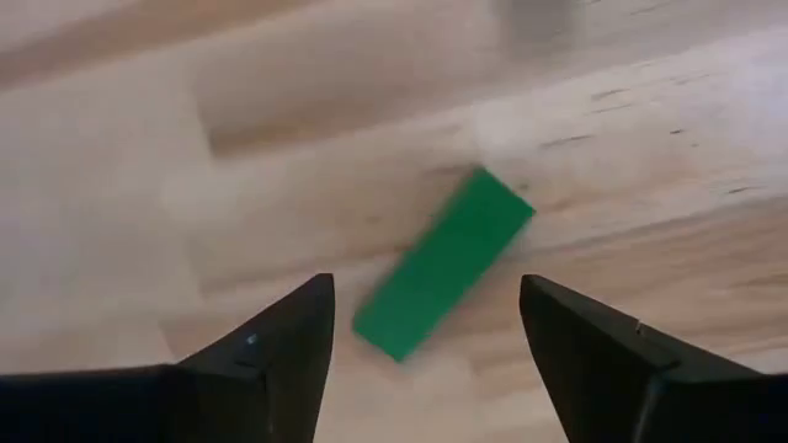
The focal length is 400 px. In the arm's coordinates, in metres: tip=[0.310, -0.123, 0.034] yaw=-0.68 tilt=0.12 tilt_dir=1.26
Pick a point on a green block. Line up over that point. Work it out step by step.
Green block: pixel (483, 219)
Where the gripper would land: (434, 246)
Error right in the image ~ 0.017 m
Error up in the image ~ 0.010 m
Image right, in the arm's axes = (cos(yaw), sin(yaw)) = (cos(-0.68), sin(-0.68)) = (0.778, -0.629)
Image up, in the arm's axes = (-sin(yaw), cos(yaw)) = (0.629, 0.778)
Move = error right * image right + error up * image up = 0.017 * (0.778, -0.629) + 0.010 * (0.629, 0.778) = (0.020, -0.003) m
New position = tip + move = (0.310, -0.123) + (0.020, -0.003) = (0.330, -0.126) m
Distance to move = sqrt(0.020**2 + (-0.003)**2) = 0.02022 m
Lined up before moving (within 0.02 m)? 0.02022 >= 0.02, so no
